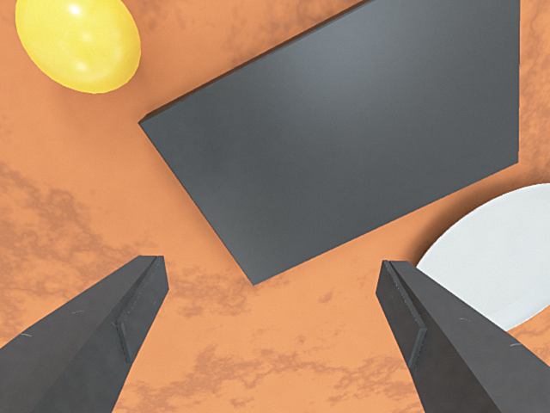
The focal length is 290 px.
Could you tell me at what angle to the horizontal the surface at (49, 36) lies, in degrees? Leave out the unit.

9

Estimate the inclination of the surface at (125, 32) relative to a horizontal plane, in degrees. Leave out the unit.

64

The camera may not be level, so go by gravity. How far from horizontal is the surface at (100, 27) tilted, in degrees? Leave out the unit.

37

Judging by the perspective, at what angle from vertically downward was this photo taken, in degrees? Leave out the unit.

30

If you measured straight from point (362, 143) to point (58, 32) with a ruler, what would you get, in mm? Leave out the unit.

141

